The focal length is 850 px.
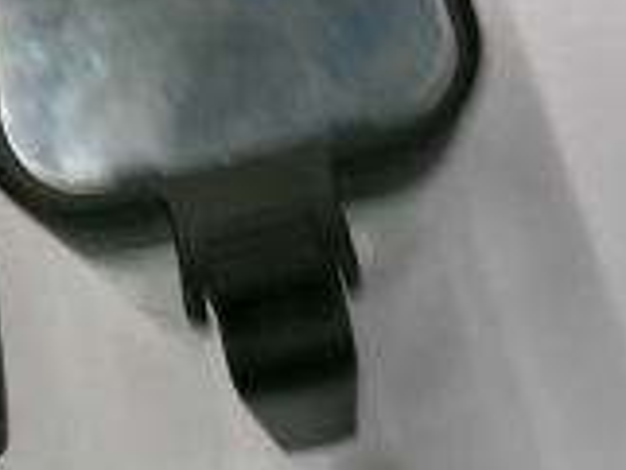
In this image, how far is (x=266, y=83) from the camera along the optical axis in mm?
122

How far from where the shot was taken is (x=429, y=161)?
0.123m

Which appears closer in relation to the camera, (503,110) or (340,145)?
(340,145)

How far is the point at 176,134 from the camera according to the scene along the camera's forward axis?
0.395 feet

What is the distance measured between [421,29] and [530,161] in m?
0.097

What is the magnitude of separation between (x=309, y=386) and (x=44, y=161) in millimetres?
51

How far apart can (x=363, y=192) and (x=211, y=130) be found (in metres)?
0.024

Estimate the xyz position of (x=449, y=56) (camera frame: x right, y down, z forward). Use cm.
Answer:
(2.0, -2.6, 12.1)

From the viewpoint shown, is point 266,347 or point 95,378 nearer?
point 266,347

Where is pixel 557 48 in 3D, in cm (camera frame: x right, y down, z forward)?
(6.4, -4.8, 22.0)

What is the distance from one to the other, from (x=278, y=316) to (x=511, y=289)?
96 mm

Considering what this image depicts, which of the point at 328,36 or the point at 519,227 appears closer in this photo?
the point at 328,36

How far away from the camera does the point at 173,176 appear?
0.388ft

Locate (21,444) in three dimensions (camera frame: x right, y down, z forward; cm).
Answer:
(-6.6, 4.8, 19.2)

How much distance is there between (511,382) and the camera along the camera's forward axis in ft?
0.643

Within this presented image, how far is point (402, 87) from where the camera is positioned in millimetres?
120

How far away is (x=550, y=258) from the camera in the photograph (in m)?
0.204

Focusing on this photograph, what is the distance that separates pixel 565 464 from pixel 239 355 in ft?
0.333

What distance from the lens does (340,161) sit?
11.8 centimetres

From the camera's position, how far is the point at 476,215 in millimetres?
207

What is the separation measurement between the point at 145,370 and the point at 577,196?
0.369ft
